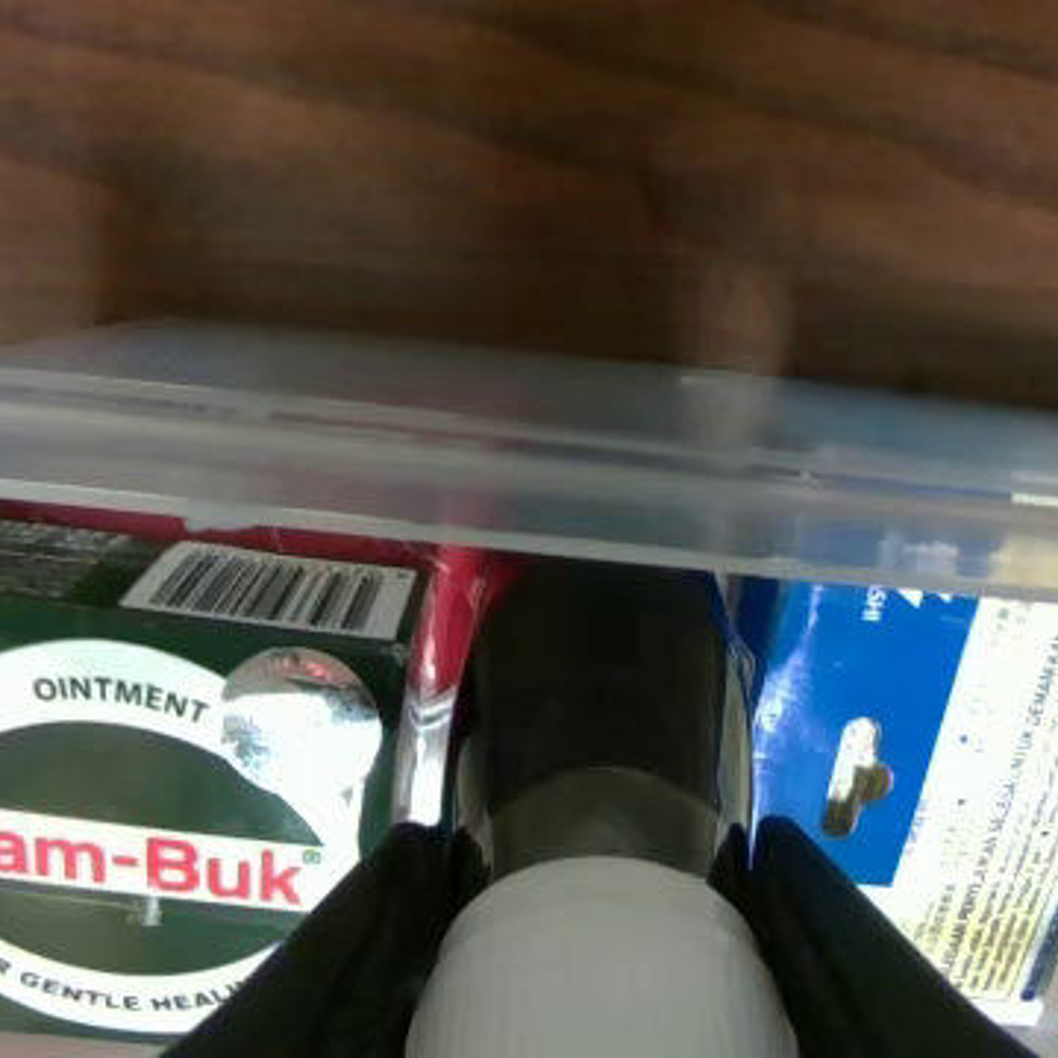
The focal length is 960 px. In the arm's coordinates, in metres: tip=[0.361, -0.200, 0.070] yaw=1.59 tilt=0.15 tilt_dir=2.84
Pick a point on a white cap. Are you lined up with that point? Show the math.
White cap: pixel (601, 956)
Spot straight below the gripper: (547, 580)
Offset right in the image ≈ 0.001 m
Offset up in the image ≈ 0.014 m (measured in the arm's xy plane; from this camera angle, the point appears below the landing spot)
Image right, in the arm's axes = (cos(yaw), sin(yaw)) = (cos(1.59), sin(1.59)) = (-0.019, 1.000)
Image up, in the arm's axes = (-sin(yaw), cos(yaw)) = (-1.000, -0.019)
Move = offset right × image right + offset up × image up = 0.001 × (-0.019, 1.000) + 0.014 × (-1.000, -0.019) = (-0.014, 0.001) m
Target = tip + move = (0.361, -0.200) + (-0.014, 0.001) = (0.347, -0.199) m
Length of the move = √((-0.014)² + 0.001²) = 0.014 m
Lined up (within 0.02 m)? 0.014 < 0.02, so yes
